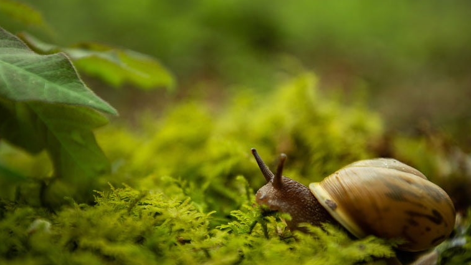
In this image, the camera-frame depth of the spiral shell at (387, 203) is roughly 0.058m.
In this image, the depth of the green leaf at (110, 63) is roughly 0.083m.
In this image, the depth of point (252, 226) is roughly 0.060m.
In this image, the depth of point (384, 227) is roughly 0.059m.
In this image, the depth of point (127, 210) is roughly 0.061m.
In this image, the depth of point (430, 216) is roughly 0.059m.
